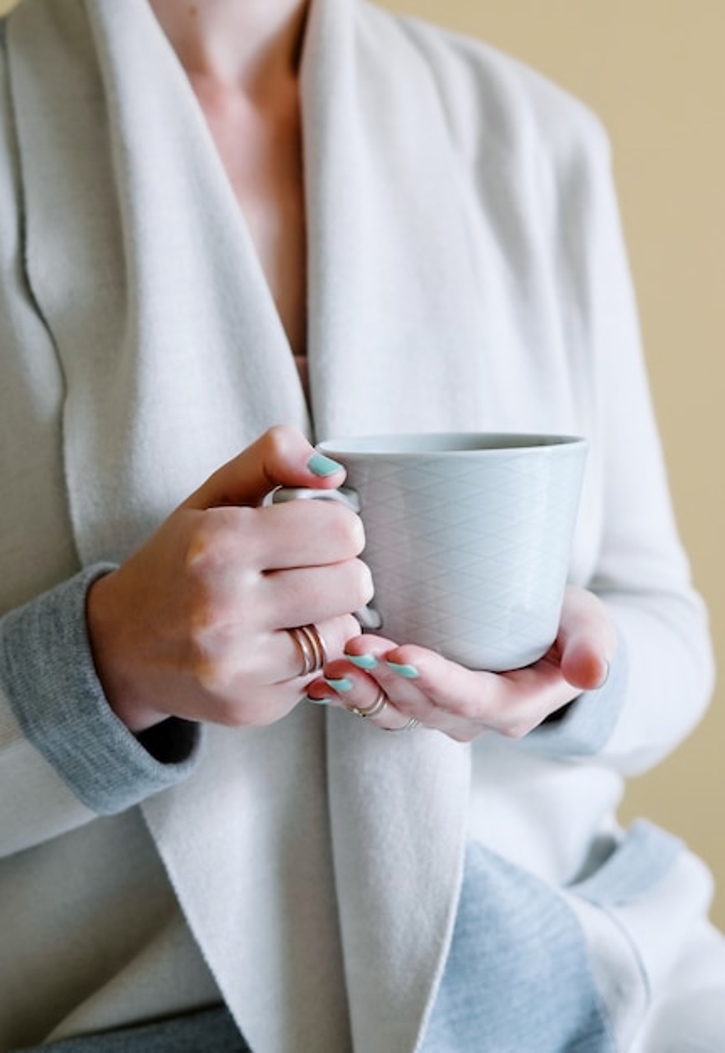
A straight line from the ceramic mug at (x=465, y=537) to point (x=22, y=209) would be 32.3 centimeters long.
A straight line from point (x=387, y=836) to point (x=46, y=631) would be 17.6 centimeters long.
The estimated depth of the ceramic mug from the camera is 63.0 centimeters.
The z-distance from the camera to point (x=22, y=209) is 83.7 centimeters.
